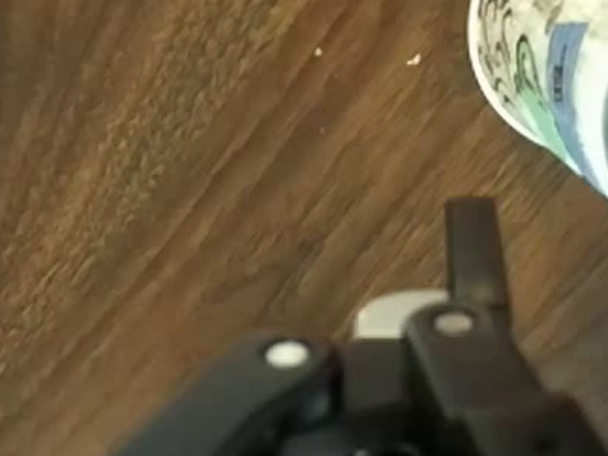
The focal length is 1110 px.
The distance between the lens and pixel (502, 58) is 31.1 cm.
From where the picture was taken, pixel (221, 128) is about 35.6 cm away.
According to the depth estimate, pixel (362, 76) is 34.9 cm from the camera.
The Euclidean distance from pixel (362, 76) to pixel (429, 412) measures 24.2 cm.
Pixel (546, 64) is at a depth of 27.0 cm.
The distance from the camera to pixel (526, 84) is 29.1 cm.
